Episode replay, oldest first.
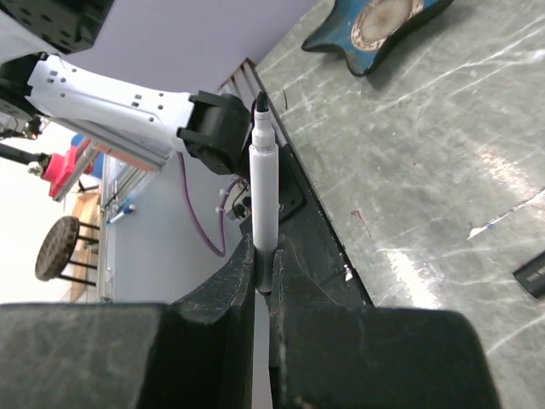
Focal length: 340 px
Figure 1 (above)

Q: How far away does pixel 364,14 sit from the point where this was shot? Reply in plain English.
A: The camera is separated from pixel 364,14 by 49 cm.
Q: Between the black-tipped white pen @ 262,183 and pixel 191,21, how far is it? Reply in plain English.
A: The straight-line distance between pixel 191,21 and the black-tipped white pen @ 262,183 is 60 cm.
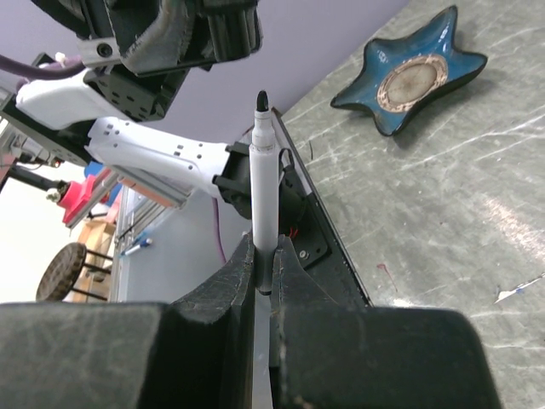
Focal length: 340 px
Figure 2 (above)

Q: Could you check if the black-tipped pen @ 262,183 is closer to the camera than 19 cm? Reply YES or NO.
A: YES
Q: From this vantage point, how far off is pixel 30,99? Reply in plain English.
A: From where the picture was taken, pixel 30,99 is about 36 cm away.
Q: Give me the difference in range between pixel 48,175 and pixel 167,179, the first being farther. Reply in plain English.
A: From the camera, pixel 48,175 is more distant than pixel 167,179 by 46 cm.
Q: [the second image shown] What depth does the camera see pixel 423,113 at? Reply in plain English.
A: The camera is separated from pixel 423,113 by 46 cm.
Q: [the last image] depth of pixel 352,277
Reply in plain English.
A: The distance from the camera to pixel 352,277 is 42 cm.
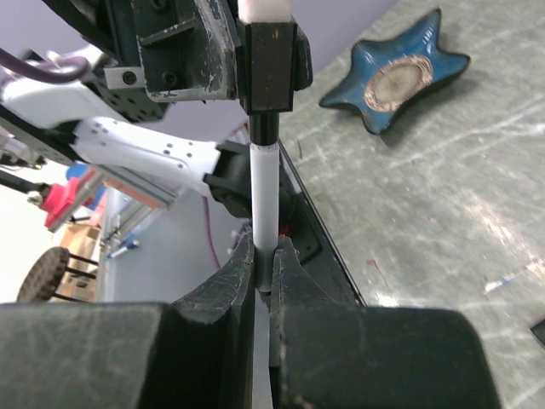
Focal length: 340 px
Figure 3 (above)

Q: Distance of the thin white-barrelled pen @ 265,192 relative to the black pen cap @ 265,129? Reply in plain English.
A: The direct distance between the black pen cap @ 265,129 and the thin white-barrelled pen @ 265,192 works out to 2 cm.
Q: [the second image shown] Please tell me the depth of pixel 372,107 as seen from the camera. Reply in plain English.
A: Pixel 372,107 sits 50 cm from the camera.
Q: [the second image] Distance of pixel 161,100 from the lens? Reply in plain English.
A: The photo places pixel 161,100 at a depth of 26 cm.
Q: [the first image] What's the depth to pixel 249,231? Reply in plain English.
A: The camera sees pixel 249,231 at a depth of 48 cm.
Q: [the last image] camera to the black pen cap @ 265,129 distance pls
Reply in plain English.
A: The distance between the camera and the black pen cap @ 265,129 comes out to 10 cm.
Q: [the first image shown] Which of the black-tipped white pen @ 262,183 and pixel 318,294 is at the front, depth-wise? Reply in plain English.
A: In the comparison between the black-tipped white pen @ 262,183 and pixel 318,294, the closer to the camera is pixel 318,294.
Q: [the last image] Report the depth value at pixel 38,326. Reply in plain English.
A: Along the camera's viewing axis, pixel 38,326 is 3 cm out.
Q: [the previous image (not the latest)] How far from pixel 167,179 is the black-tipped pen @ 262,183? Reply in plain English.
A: A string stretched from the black-tipped pen @ 262,183 to pixel 167,179 would measure 69 cm.
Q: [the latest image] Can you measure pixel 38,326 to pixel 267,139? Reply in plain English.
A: Going straight from pixel 38,326 to pixel 267,139 covers 8 cm.
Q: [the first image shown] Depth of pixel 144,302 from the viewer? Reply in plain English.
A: The distance from the camera to pixel 144,302 is 62 cm.
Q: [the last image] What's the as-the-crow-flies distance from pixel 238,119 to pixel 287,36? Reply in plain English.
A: distance from pixel 238,119 to pixel 287,36 is roughly 68 cm
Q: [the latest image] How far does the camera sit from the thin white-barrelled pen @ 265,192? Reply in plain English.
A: The thin white-barrelled pen @ 265,192 is at a depth of 11 cm.
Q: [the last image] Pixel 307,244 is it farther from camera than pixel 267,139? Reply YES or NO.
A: YES
